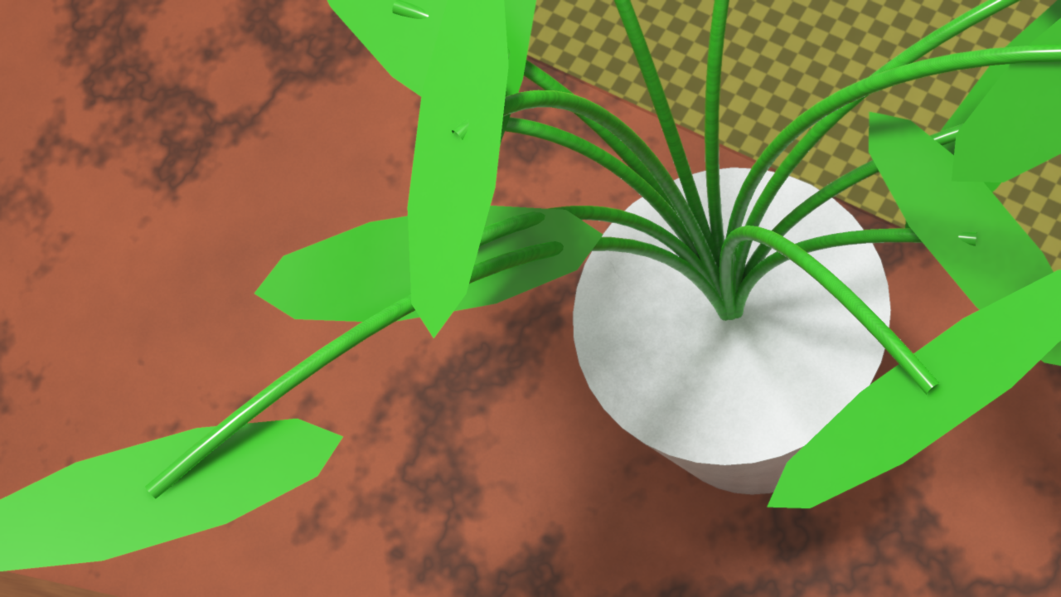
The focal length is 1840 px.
[request] Point x=645, y=138 vs point x=956, y=123: is the first one farther from the camera? (Y/N)
[reply] Y
[request] How far is point x=645, y=138 to point x=956, y=123? Answer in a sentence.
[reply] That's roughly 22.5 centimetres.
[request] Out of point x=237, y=571 and point x=593, y=346, which one is the farther away? Answer in a sentence.
[reply] Point x=237, y=571 is further away.
[request] Say the depth of point x=643, y=212. Tell me briefly.
[reply] Somewhere near 62.7 centimetres.
[request] Which is further off, point x=744, y=379 or point x=389, y=330? Answer in a sentence.
[reply] That's point x=389, y=330.
[request] Next, the distance between point x=593, y=346 and point x=643, y=212. Tell me briefly.
[reply] Best guess: 5.0 centimetres.
[request] Now find how far point x=237, y=571 is from point x=389, y=330. Answer in a sentence.
[reply] I'd say 11.2 centimetres.
